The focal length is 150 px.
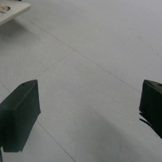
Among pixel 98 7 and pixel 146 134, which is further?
pixel 98 7

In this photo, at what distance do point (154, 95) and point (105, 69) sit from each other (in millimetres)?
92

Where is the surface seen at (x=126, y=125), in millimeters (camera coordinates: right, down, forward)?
(42, 41, 135)

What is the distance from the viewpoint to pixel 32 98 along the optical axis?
0.275 feet

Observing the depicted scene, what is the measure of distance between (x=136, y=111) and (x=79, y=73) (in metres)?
0.072

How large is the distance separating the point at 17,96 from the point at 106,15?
22.1cm

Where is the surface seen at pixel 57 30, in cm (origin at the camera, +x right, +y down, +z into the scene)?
(-3.5, -7.5, 21.6)

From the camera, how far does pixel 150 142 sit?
0.128m

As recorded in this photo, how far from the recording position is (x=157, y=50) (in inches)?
7.89

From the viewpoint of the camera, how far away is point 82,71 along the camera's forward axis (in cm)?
17.1

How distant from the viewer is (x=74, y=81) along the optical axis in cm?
16.2

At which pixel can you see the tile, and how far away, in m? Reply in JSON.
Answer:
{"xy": [3, 12], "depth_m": 0.174}

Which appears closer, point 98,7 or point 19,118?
point 19,118

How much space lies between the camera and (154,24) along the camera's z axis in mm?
237

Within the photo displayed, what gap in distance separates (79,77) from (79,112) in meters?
0.041

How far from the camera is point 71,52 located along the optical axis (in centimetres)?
18.9

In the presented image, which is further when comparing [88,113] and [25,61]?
[25,61]

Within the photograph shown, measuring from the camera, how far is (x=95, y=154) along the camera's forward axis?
119mm
